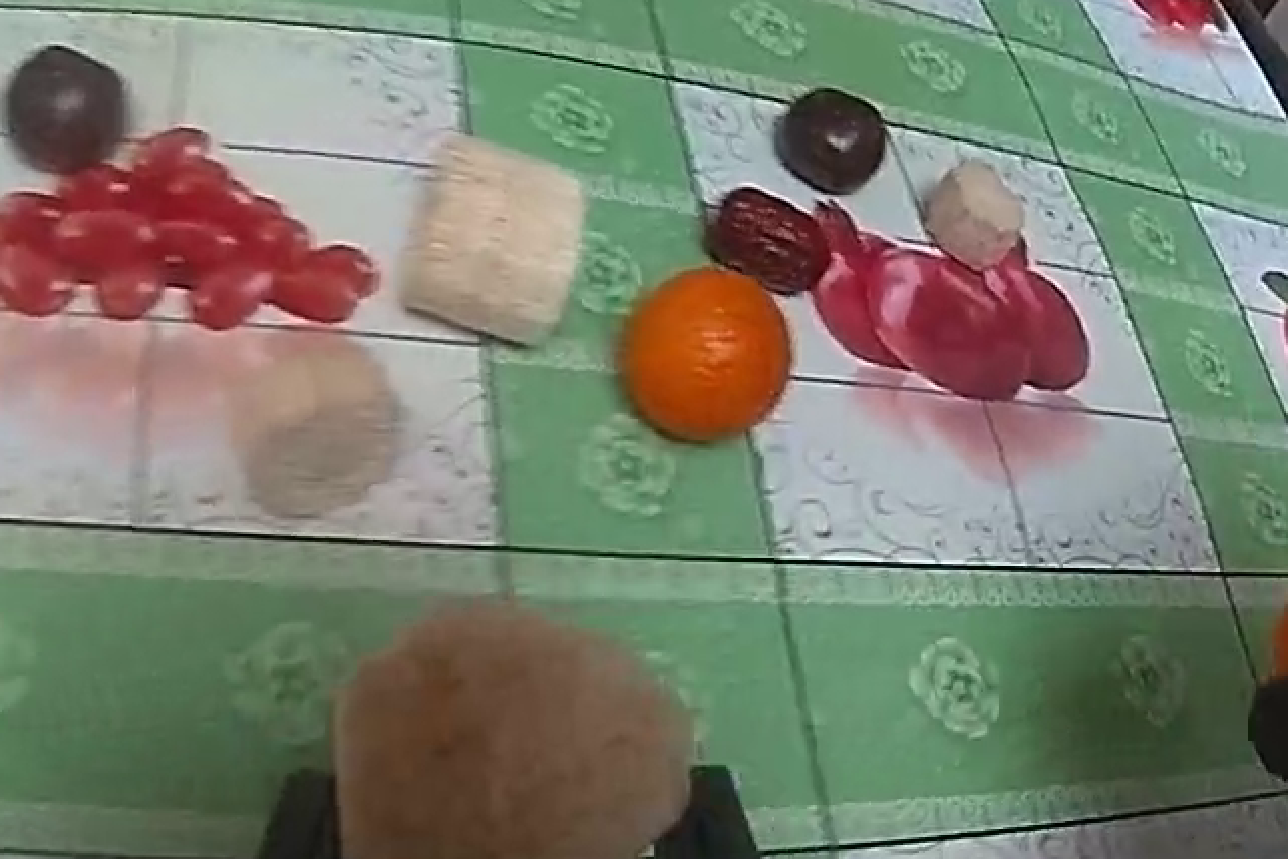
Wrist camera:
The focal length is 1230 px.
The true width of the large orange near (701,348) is three centimetres.
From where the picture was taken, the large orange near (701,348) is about twenty-three centimetres away.
